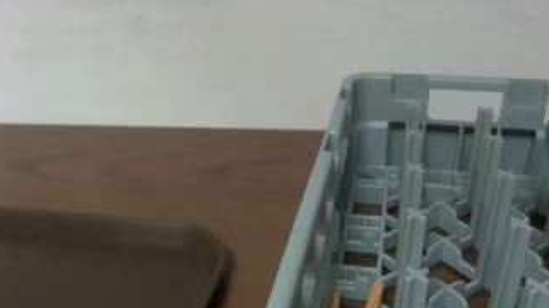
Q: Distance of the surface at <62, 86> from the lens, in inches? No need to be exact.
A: 25 inches
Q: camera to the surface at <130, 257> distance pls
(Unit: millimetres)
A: 411 millimetres
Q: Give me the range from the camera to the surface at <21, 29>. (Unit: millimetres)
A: 610 millimetres
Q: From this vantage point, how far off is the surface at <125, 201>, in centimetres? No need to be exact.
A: 49 centimetres
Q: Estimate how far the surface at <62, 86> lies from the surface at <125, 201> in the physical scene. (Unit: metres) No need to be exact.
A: 0.21 metres
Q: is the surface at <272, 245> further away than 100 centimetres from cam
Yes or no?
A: No
